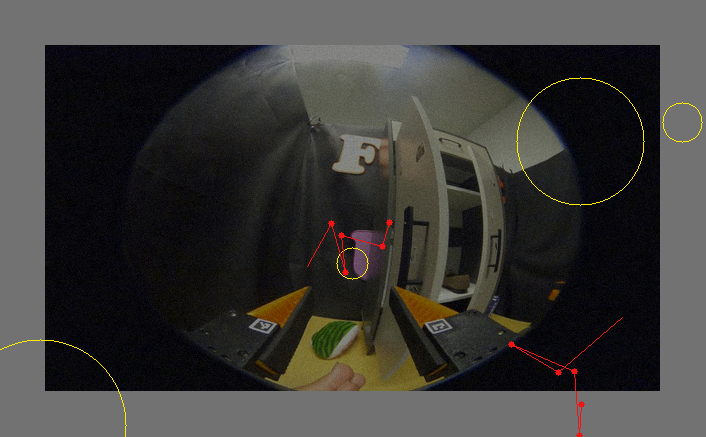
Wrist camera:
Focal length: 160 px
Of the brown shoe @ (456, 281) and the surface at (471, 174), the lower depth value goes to the brown shoe @ (456, 281).
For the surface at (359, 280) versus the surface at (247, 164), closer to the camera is the surface at (247, 164).
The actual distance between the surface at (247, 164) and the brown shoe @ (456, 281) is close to 0.788m.
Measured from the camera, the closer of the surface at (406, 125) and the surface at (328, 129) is the surface at (406, 125).
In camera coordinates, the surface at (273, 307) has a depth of 0.089m.
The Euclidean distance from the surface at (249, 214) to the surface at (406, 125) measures 0.492m.
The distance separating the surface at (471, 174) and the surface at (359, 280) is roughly 0.795m.
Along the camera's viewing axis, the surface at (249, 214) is 0.349m out.
